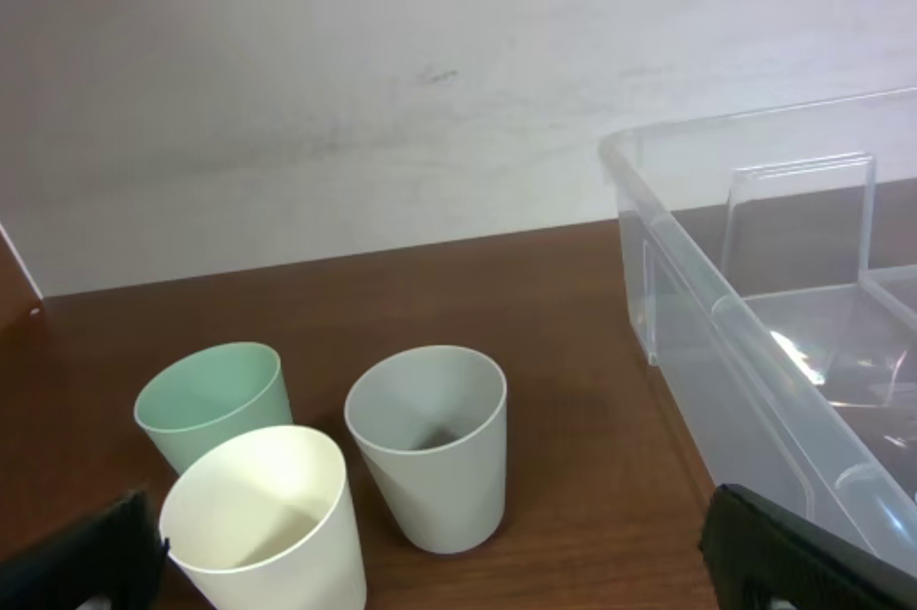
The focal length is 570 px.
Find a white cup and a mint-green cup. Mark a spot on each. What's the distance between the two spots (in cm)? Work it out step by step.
White cup: at (426, 400), depth ≈ 31.0 cm
Mint-green cup: at (216, 397), depth ≈ 34.5 cm
Difference in the image plane ≈ 12.9 cm
Depth difference = 34.5 - 31.0 = 3.5 cm
Straight-line distance = √(difference in the image plane² + depth difference²) = √(12.9² + 3.5²) = 13.4 cm
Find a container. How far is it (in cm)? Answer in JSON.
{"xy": [809, 211], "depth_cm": 39.4}
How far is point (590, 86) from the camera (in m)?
0.553
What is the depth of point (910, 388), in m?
0.324
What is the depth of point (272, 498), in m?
0.273
